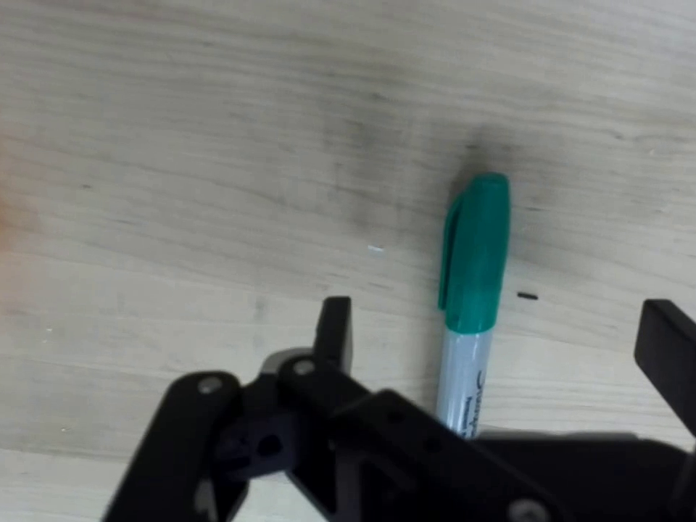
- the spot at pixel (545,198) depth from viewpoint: 17.5 cm.
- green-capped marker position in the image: (474,272)
